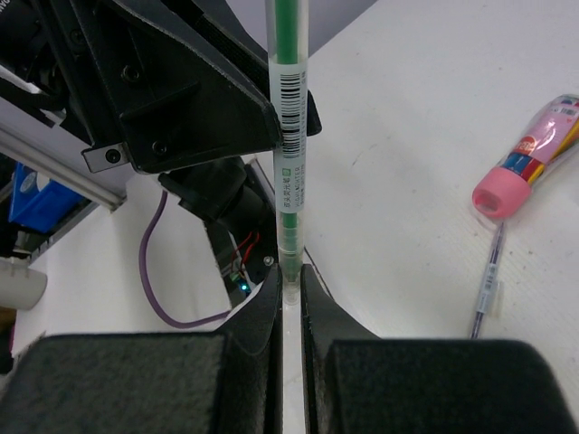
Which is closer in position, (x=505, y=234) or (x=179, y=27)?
(x=179, y=27)

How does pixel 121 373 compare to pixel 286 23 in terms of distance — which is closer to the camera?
pixel 121 373

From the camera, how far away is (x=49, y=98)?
0.218 m

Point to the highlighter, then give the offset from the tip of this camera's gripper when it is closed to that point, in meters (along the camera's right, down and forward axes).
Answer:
(289, 136), offset (-0.001, -0.043, -0.047)

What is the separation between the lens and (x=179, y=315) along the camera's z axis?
0.507m

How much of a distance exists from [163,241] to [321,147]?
305mm

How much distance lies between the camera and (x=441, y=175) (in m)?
0.408

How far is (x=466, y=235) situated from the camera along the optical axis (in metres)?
0.366

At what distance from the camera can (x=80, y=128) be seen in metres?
0.249

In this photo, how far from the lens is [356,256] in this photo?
41.6cm

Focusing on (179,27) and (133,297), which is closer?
(179,27)

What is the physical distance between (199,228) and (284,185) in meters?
0.475

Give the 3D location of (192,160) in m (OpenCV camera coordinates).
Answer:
(-0.038, -0.023, 0.130)

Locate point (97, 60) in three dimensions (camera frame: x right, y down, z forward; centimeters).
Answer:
(-7.4, -6.1, 13.1)

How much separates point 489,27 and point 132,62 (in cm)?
50.1

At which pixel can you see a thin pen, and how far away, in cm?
[488,289], 33.2 cm

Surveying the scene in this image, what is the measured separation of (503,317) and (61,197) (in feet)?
3.169

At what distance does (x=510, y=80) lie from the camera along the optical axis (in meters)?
0.418

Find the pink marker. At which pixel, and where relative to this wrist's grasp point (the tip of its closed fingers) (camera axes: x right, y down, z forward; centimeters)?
(529, 158), offset (22.0, -7.8, 18.1)

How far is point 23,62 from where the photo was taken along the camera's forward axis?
0.626ft
